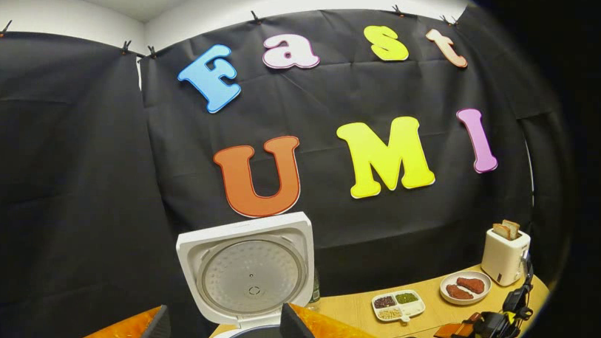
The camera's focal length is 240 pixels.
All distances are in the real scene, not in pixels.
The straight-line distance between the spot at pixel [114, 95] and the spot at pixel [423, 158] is 119.8 cm.
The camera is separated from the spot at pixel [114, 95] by 67.7 cm.
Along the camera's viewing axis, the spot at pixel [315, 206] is 78.8 cm out.
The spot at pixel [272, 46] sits 87.8 cm from the camera.
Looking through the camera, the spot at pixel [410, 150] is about 80.2 cm away.
